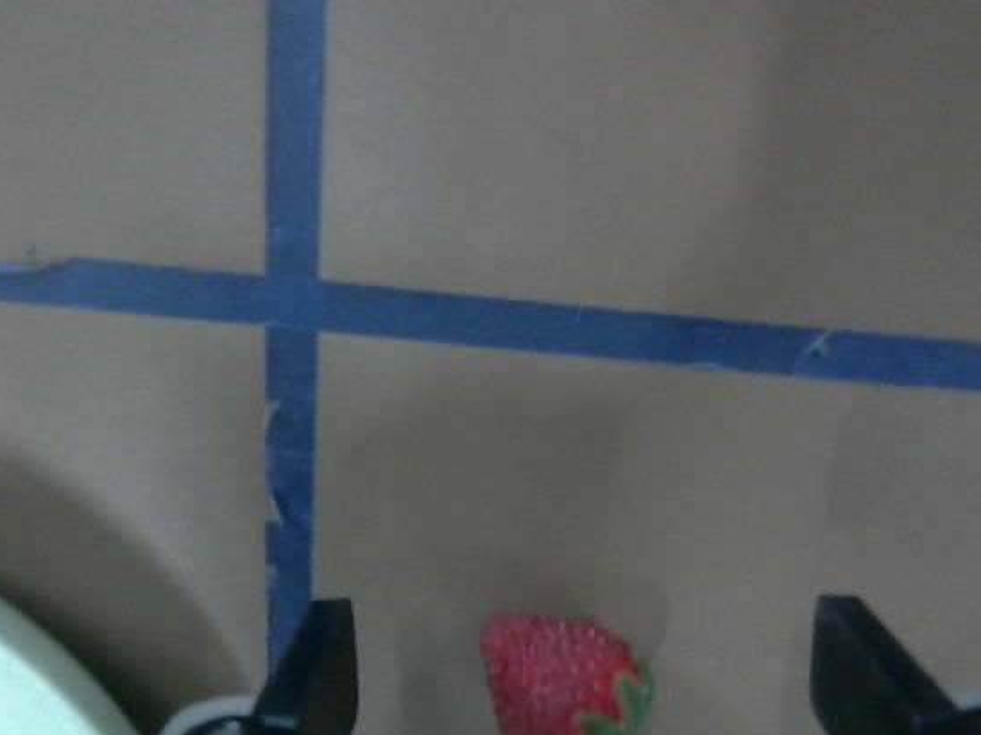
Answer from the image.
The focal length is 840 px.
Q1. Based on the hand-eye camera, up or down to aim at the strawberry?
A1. Down

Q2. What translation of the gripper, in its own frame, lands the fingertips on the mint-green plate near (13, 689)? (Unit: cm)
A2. 11.4 cm left, 1.6 cm down, 0.4 cm forward

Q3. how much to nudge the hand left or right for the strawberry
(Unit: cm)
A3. 0.2 cm left

